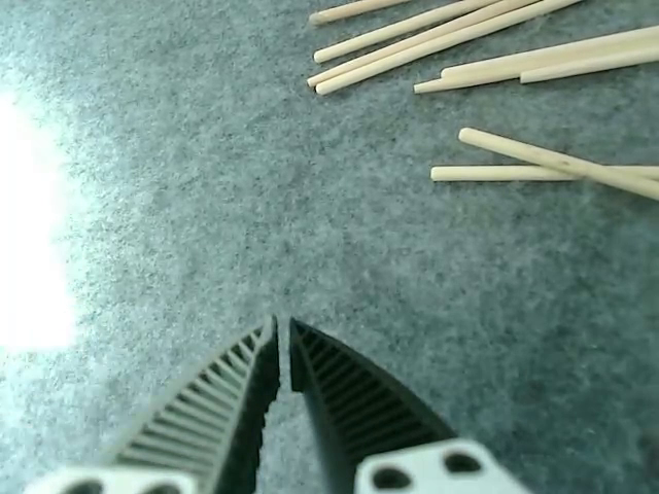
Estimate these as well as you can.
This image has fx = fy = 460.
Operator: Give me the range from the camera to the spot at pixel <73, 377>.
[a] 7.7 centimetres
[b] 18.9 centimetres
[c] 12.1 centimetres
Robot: [b] 18.9 centimetres
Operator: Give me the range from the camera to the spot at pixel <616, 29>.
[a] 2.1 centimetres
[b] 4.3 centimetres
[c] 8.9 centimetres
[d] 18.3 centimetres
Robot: [d] 18.3 centimetres
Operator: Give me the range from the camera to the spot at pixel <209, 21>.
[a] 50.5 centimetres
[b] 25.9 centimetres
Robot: [b] 25.9 centimetres
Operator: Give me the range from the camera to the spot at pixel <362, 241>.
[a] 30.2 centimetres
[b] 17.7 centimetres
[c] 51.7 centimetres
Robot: [b] 17.7 centimetres
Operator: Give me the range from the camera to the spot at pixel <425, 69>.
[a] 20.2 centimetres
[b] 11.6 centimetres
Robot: [a] 20.2 centimetres
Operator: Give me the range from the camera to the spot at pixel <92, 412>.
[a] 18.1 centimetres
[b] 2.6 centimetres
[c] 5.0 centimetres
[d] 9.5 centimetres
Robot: [a] 18.1 centimetres
